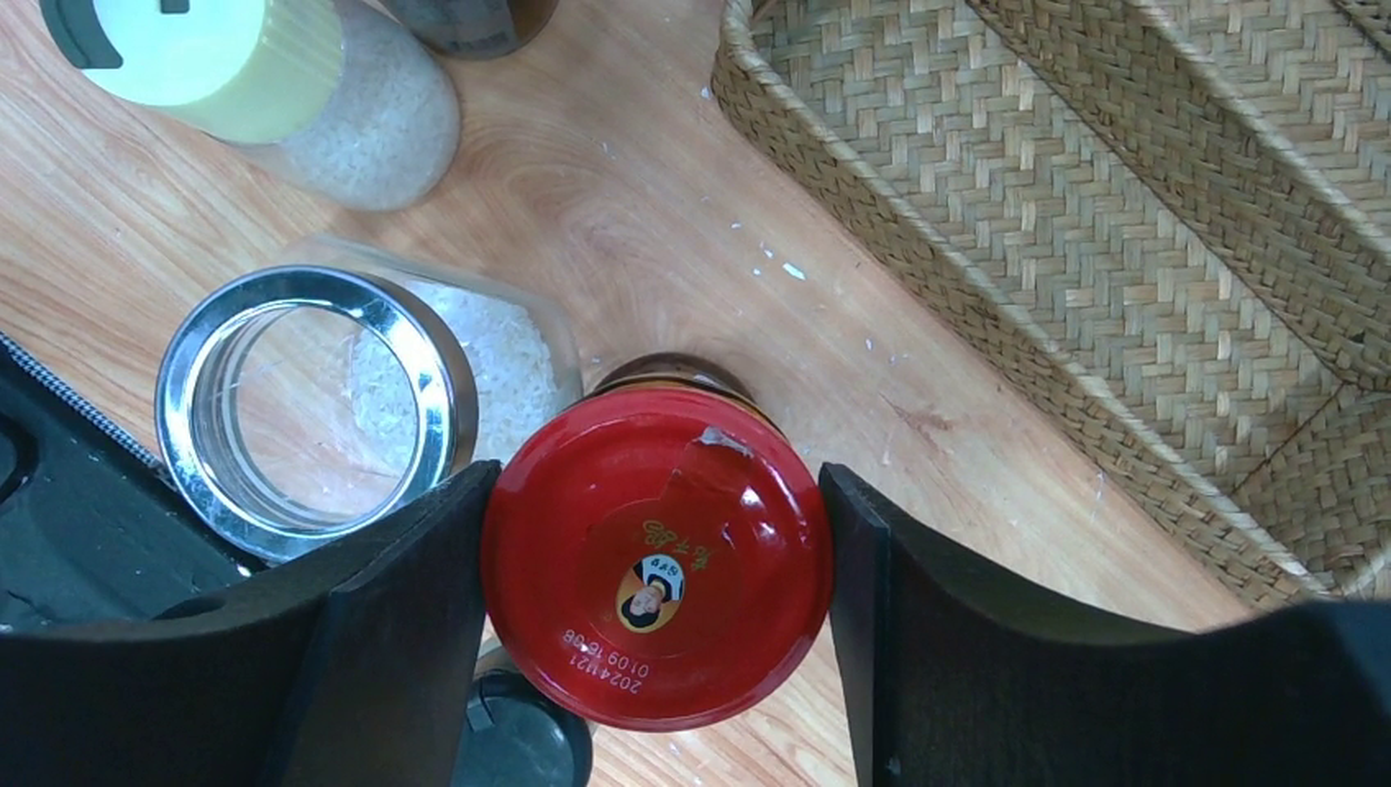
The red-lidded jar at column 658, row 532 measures 6.3 cm across.
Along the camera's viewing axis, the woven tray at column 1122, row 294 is 25.4 cm out.
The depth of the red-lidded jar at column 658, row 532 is 12.4 cm.
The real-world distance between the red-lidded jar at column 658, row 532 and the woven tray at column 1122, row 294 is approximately 21.7 cm.
